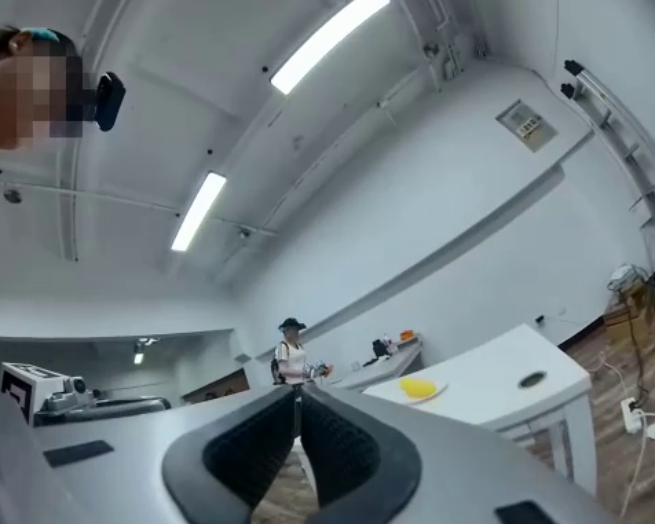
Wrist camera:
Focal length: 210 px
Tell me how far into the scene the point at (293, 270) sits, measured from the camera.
9.6 feet.
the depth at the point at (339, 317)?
8.3 feet.
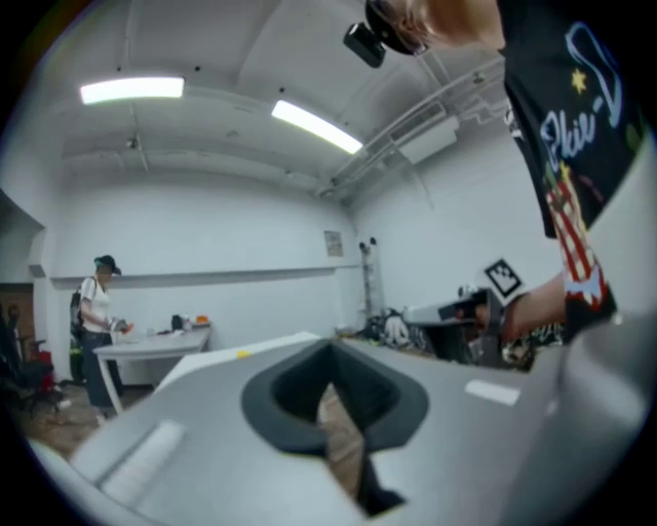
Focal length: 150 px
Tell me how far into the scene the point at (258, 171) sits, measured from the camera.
7.1 feet.
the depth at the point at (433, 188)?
6.9 feet.
